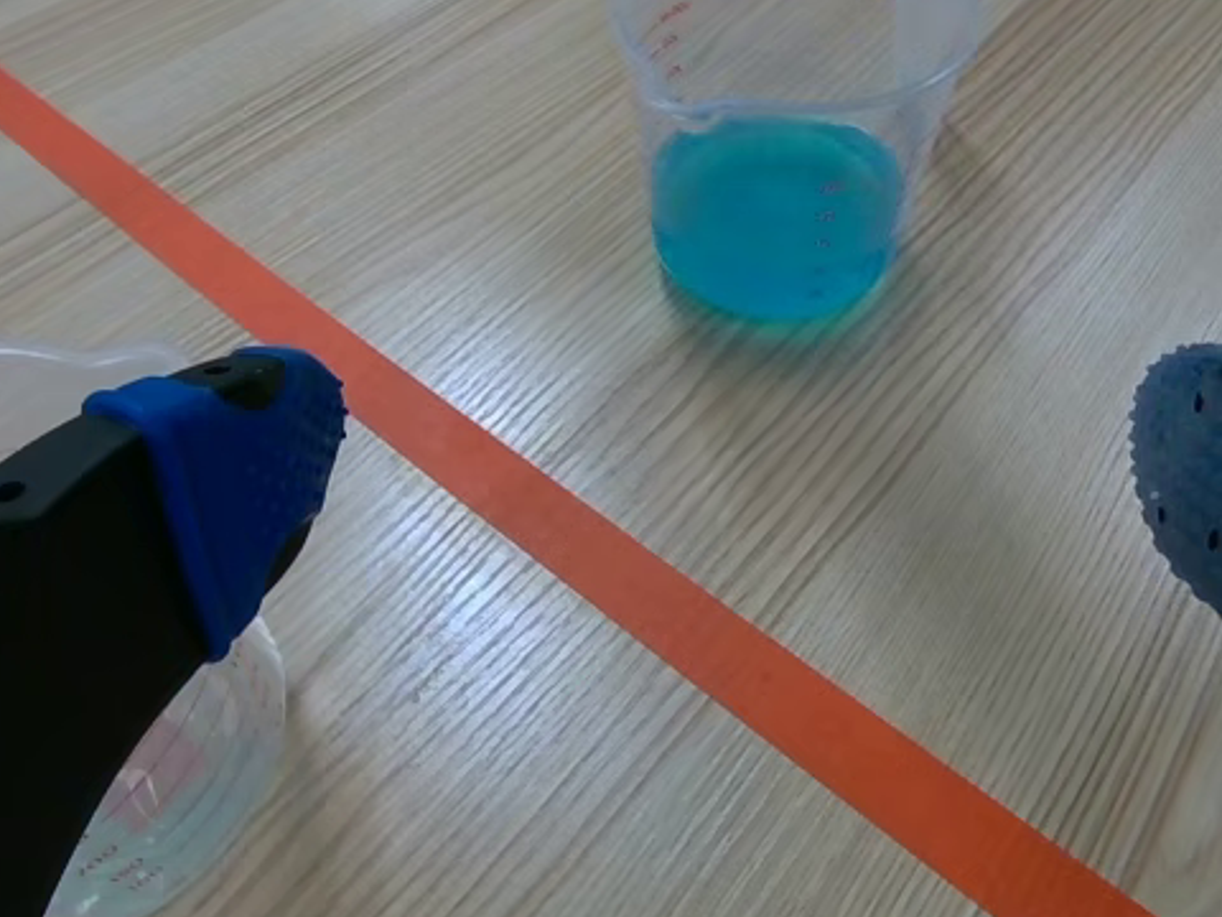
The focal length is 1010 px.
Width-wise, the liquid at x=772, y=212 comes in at 7 centimetres.
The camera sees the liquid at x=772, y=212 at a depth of 26 centimetres.
